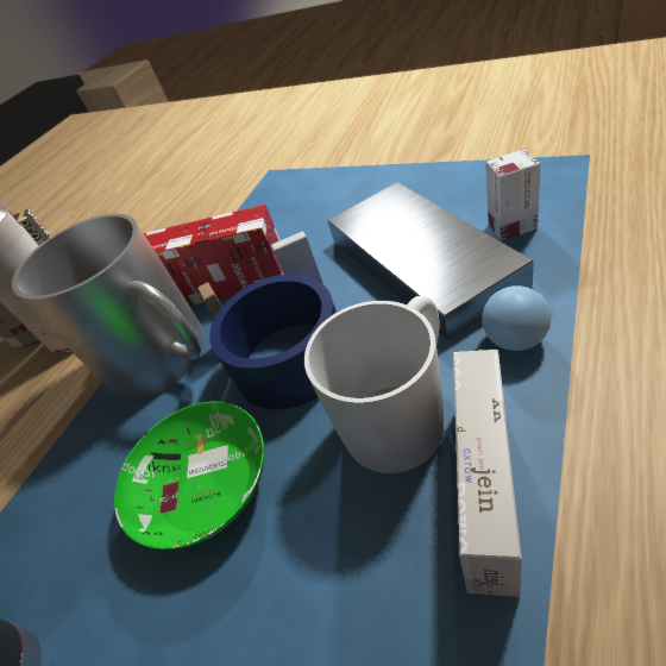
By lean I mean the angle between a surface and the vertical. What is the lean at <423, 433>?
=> 3 degrees.
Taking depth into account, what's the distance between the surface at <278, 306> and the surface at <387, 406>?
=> 0.18 meters.
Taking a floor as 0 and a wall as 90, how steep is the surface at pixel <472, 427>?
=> 0 degrees.
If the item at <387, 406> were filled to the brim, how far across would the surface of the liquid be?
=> 0.07 meters.
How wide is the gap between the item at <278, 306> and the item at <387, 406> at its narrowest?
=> 0.02 meters.
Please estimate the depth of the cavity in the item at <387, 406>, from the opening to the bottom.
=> 0.08 meters.
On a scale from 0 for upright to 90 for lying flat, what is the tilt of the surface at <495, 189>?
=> 0 degrees.
